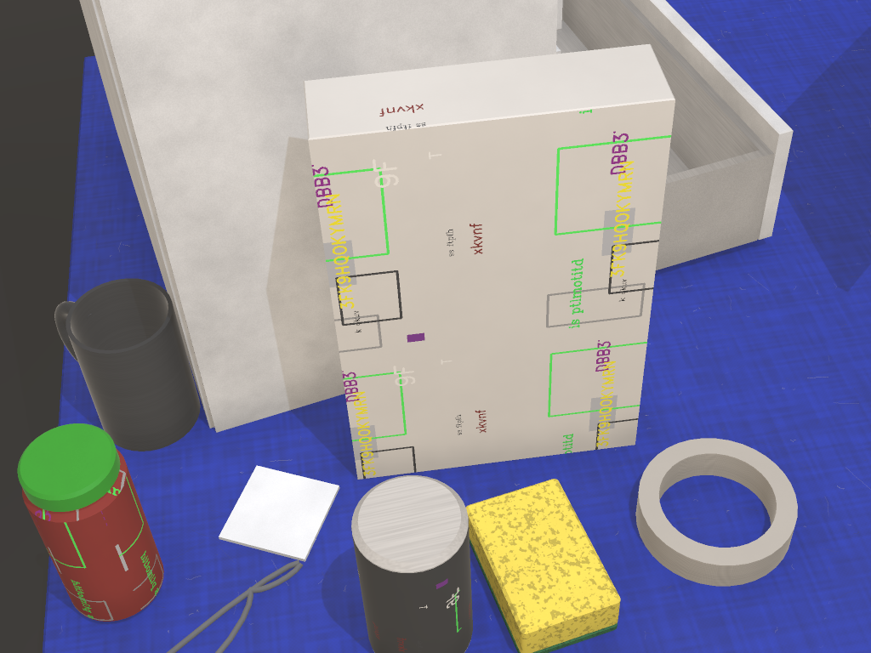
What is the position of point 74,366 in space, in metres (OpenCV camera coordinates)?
(-0.280, 0.031, 0.946)

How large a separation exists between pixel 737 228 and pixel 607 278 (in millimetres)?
273

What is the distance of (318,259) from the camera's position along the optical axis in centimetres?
81.5

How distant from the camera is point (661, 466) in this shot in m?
0.824

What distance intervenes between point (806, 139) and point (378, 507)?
0.616 m

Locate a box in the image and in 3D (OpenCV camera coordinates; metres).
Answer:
[492,252], at (0.033, -0.044, 0.719)

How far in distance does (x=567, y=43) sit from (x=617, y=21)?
0.317 feet

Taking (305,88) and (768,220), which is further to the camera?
(768,220)

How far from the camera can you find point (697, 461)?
835mm

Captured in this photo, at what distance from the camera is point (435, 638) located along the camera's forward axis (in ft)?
2.358

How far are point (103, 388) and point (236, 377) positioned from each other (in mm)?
91

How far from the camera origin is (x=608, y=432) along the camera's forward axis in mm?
853

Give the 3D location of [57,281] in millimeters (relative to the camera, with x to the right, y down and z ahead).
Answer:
(-620, -75, 2003)

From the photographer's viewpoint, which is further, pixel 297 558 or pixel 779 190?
pixel 779 190

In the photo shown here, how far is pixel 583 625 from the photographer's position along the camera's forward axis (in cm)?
74.7

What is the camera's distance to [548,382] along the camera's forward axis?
0.808 metres

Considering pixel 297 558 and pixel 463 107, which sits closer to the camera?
pixel 463 107

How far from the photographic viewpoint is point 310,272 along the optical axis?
82.0 cm
